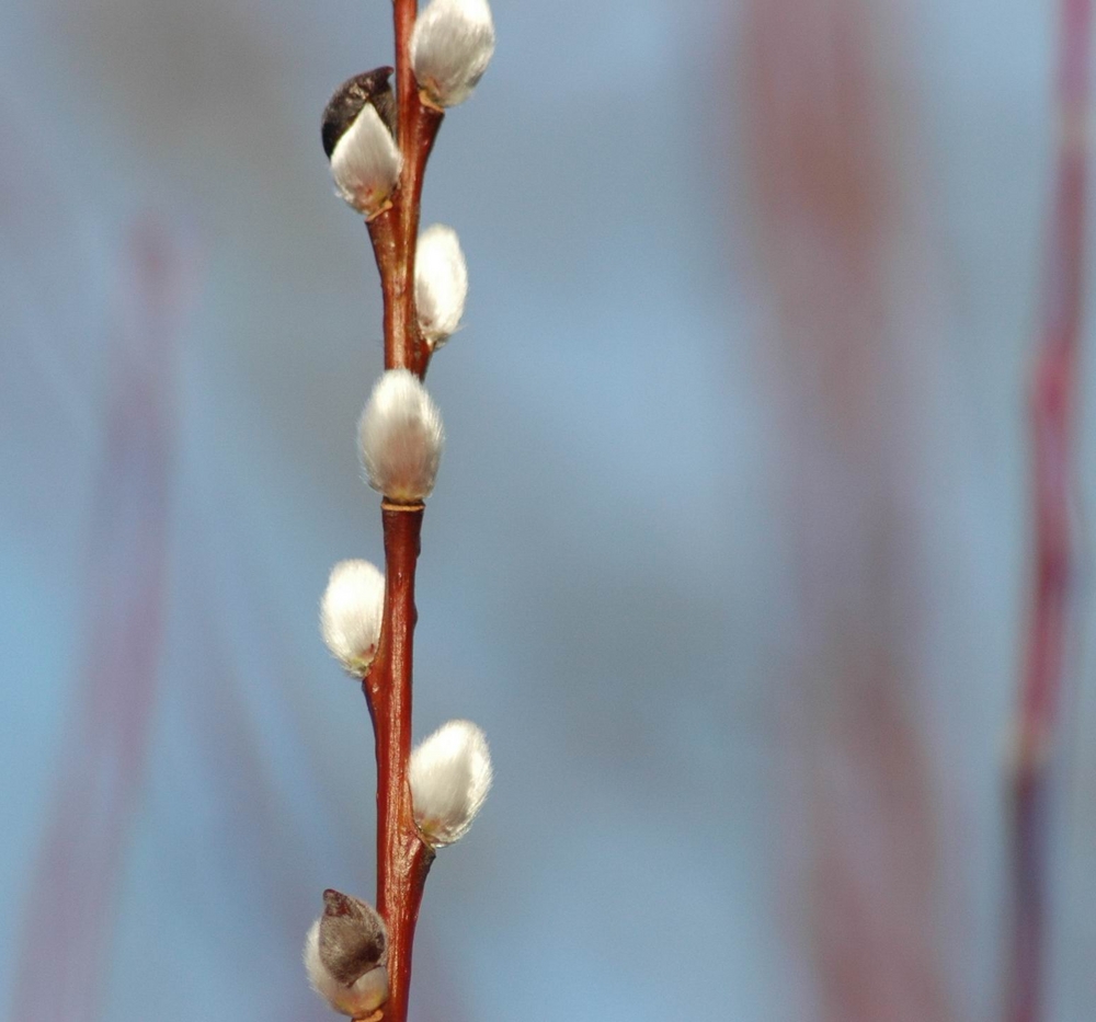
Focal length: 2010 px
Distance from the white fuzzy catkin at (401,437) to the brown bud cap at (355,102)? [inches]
~1.3 in

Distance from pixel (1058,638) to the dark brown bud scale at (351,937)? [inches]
~3.3 in

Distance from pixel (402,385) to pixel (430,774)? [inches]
~1.4 in

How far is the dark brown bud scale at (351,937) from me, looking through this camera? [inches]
~6.7 in

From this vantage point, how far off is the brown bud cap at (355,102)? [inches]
~7.4 in

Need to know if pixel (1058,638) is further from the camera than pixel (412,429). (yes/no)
yes

